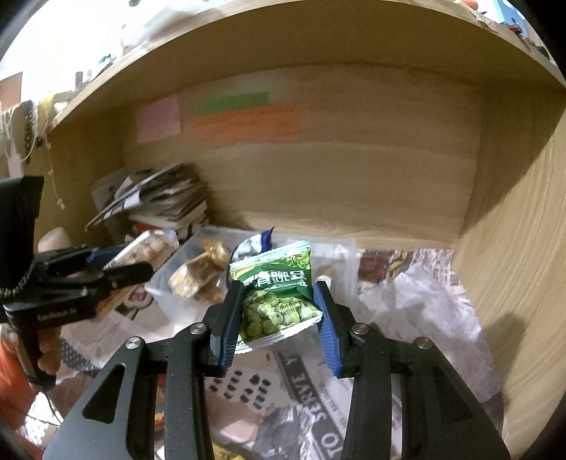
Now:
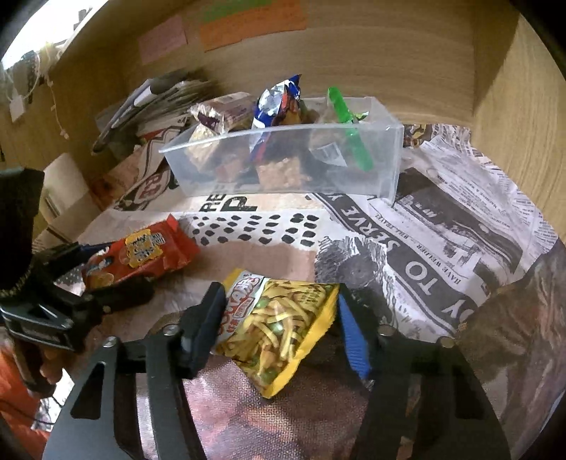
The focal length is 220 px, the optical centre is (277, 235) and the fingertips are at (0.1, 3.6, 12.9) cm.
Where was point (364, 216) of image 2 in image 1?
[308, 384]
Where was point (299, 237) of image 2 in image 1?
[252, 399]
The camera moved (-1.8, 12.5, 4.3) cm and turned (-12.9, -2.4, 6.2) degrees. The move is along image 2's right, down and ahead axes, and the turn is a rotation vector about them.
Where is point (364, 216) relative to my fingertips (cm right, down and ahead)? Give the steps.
Same point in image 1: (308, 384)
Lens distortion: too large to triangulate
Depth by eye ≈ 18.1 cm
Right of the camera ≈ 7.6 cm
Down from the camera ≈ -1.7 cm
From the fingertips = (right, down, depth) - fingertips = (7.6, -1.7, 18.1) - (0.1, 3.6, 12.9) = (7.5, -5.3, 5.2) cm
Would closing now pinch that exact spot? no
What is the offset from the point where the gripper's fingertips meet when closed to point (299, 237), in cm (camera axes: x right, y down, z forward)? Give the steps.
Same point in image 1: (252, 399)
Lens distortion: too large to triangulate
Depth by eye ≈ 17.0 cm
Right of the camera = (x - centre x) · depth / focal length = (299 - 277) · 17.0 / 220 = 1.7 cm
Down from the camera = (y - centre y) · depth / focal length = (237 - 235) · 17.0 / 220 = 0.2 cm
From the fingertips = (right, down, depth) - fingertips = (1.7, 0.2, 17.0) - (0.1, 3.6, 12.9) = (1.6, -3.4, 4.1) cm
Would closing now pinch that exact spot? no
